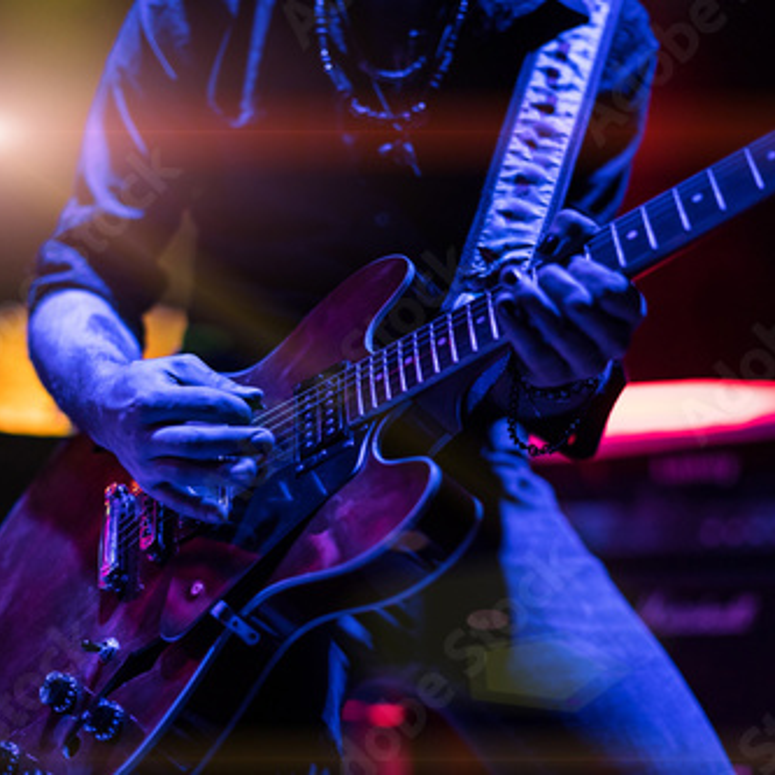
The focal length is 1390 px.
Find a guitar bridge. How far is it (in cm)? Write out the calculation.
Position in the image: (119, 543)
Endpoints: (117, 482), (124, 599)
Size in pixels = sqrt((124 - 117)**2 + (599 - 482)**2) = 117 px
Real size ~ 10.6 cm
Depth = focal length * real size / size in pixels = 1390 * 10.6 / 117 = 125.9 cm
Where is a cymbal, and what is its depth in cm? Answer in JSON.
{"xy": [8, 375], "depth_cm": 228.3}
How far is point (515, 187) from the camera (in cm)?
127.7
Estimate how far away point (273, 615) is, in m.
1.15
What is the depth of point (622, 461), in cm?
215.7
